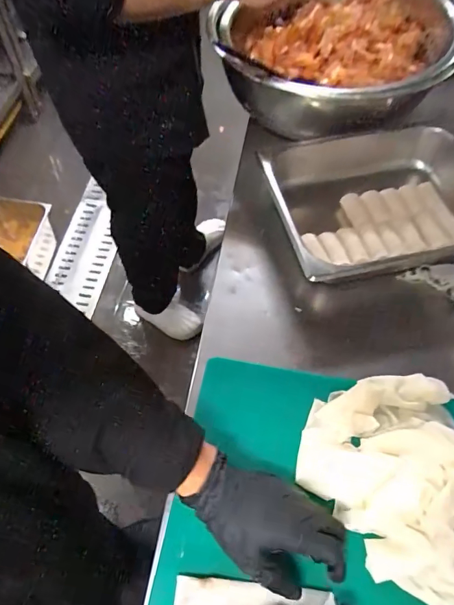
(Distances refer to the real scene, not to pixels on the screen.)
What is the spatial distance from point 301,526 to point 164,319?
123.9 centimetres

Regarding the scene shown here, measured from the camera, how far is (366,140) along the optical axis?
0.750m

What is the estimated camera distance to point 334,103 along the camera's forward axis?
0.716 metres

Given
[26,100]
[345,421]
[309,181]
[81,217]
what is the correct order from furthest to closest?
[26,100] > [81,217] > [309,181] > [345,421]

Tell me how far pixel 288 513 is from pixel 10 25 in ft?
8.037

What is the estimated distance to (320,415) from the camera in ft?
1.567

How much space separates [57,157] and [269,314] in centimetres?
216.2

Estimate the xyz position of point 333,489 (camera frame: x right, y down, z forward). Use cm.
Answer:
(11.1, 19.8, 42.2)

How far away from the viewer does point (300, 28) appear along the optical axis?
3.000ft

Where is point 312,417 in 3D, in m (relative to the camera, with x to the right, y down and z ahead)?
(0.100, 0.136, 0.480)

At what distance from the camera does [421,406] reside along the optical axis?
19.04 inches

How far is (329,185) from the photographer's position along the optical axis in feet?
2.467

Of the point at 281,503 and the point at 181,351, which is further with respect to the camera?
the point at 181,351

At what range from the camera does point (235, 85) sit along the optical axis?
77.5 centimetres

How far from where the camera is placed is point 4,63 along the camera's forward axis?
2.239m

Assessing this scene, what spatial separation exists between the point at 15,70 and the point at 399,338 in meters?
2.380

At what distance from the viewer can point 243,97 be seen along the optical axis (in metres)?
0.791

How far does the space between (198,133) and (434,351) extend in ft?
2.235

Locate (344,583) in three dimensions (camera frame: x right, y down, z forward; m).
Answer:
(0.115, 0.275, 0.378)

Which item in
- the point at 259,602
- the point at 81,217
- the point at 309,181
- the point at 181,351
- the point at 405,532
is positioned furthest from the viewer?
the point at 81,217

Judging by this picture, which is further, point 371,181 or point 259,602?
point 371,181

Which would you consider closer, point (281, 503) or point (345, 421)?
point (281, 503)

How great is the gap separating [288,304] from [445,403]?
0.235 meters
